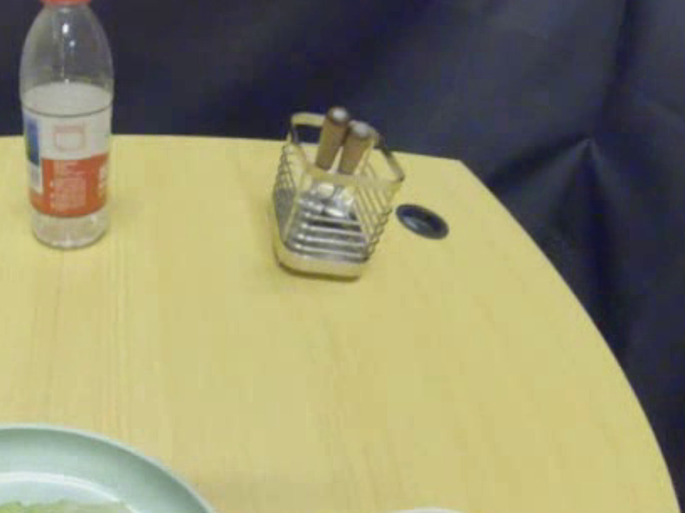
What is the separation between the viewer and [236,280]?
41.0 centimetres

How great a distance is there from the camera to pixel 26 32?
518 mm

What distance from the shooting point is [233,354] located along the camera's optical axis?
346mm

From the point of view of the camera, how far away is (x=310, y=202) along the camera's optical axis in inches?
15.76

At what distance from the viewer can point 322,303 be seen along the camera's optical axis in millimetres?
416

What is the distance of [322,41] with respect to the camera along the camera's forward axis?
68.7 centimetres

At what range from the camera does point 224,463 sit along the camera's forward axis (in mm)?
274

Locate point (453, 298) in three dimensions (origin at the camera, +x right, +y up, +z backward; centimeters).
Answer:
(10.1, -3.8, -47.4)

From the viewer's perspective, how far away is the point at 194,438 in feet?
0.921

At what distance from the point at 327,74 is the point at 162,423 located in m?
0.600

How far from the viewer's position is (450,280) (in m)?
0.495

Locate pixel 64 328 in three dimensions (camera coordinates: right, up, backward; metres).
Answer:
(-0.179, -0.054, -0.316)

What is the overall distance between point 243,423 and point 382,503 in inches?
4.04

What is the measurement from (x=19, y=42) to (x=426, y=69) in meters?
0.562

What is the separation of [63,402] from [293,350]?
15.9 centimetres

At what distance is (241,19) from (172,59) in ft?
0.361

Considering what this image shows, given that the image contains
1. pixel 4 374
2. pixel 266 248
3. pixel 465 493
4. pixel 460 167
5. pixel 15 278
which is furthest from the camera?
pixel 460 167

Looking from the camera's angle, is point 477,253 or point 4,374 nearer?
point 4,374

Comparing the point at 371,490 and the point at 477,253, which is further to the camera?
the point at 477,253

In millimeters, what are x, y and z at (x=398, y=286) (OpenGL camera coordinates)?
(48, -27, -463)

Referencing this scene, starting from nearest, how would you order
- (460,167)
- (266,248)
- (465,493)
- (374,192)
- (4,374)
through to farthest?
(4,374), (465,493), (374,192), (266,248), (460,167)

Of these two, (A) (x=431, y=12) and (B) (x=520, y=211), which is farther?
(B) (x=520, y=211)

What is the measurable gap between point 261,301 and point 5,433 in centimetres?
22.1
